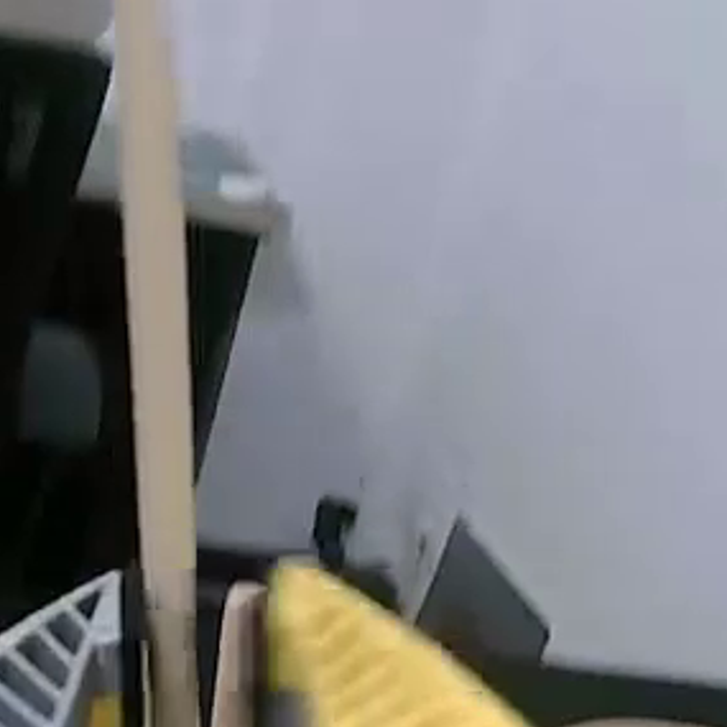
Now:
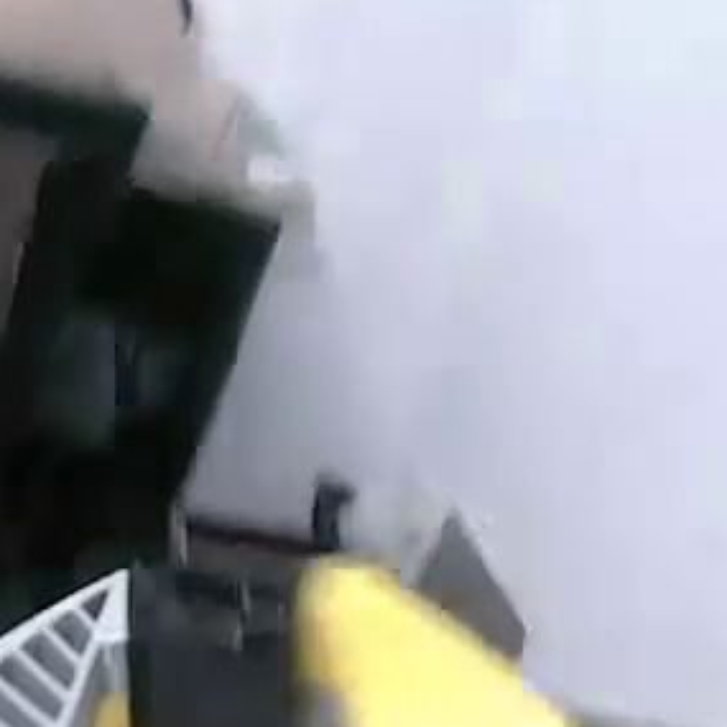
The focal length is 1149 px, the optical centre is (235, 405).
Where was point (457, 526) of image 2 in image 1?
[466, 533]
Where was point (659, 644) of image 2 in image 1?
[685, 621]
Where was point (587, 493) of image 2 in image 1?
[596, 477]
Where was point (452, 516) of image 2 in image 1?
[460, 524]
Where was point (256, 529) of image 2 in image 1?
[259, 556]
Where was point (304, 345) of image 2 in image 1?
[293, 364]
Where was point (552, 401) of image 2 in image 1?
[550, 390]
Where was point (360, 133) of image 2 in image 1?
[333, 145]
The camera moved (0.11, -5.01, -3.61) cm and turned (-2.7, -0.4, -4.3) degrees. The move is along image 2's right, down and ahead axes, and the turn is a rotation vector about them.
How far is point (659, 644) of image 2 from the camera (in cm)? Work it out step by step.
Match in image 1: (685, 621)
Lens distortion: small
Without the rotation = (685, 621) rotated by (2.7, 0.4, 4.3) degrees = (675, 599)
Disparity in y = 599 - 644 = -45 px
Pixels from centre = 599 - 405 = 194 px
Depth = (focal length * move down - pixels from centre * move ahead) / disparity = (1149 * (-5.01) - 194 * (-3.61)) / (-45) = (-5756.49 - (-700.34)) / (-45) = -5056.15 / (-45) = 112.4 cm
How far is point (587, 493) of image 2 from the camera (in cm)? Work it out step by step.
Match in image 1: (596, 477)
Lens distortion: small
Without the rotation = (596, 477) rotated by (2.7, 0.4, 4.3) degrees = (600, 450)
Disparity in y = 450 - 493 = -43 px
Pixels from centre = 450 - 405 = 45 px
Depth = (focal length * move down - pixels from centre * move ahead) / disparity = (1149 * (-5.01) - 45 * (-3.61)) / (-43) = (-5756.49 - (-162.45)) / (-43) = -5594.04 / (-43) = 130.1 cm
